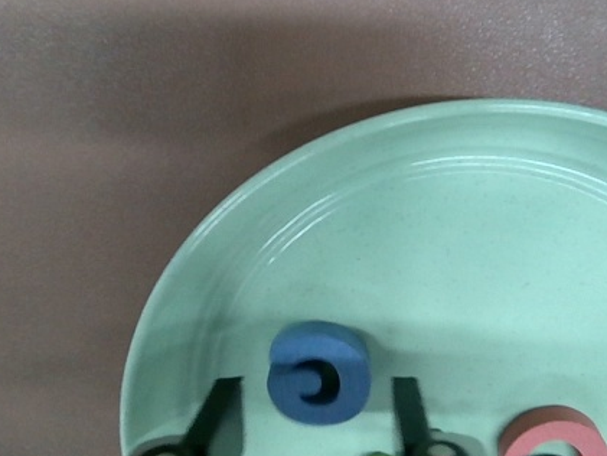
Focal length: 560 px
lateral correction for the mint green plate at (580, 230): right
